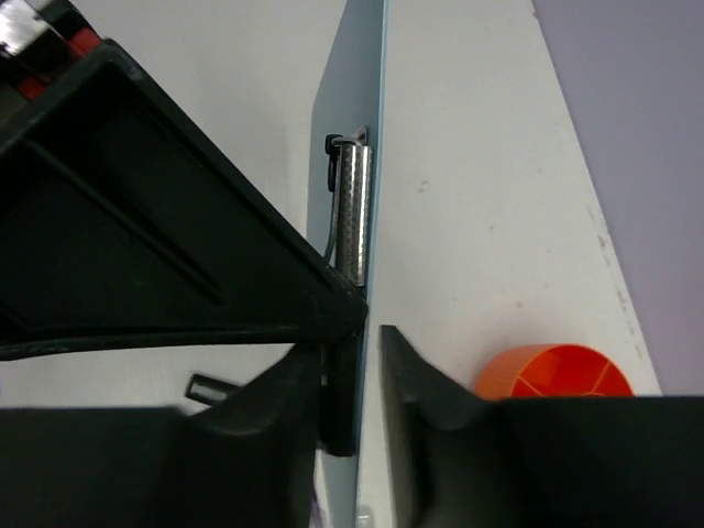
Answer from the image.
* **camera depth of point <487, 130> (centimeters):** 54.7
* **depth at point <206, 248> (centimeters):** 9.9
* **camera depth of point <530, 263> (centimeters):** 52.8
* **line length point <215, 217> to point <206, 248> (centimeters):** 0.7
* **camera-to-point <536, 112> distance (centimeters):** 56.7
* **nearer the camera, point <586, 266> or point <215, 217>:** point <215, 217>
* **3D dist point <487, 130> to point <536, 112> (centimeters):** 8.0
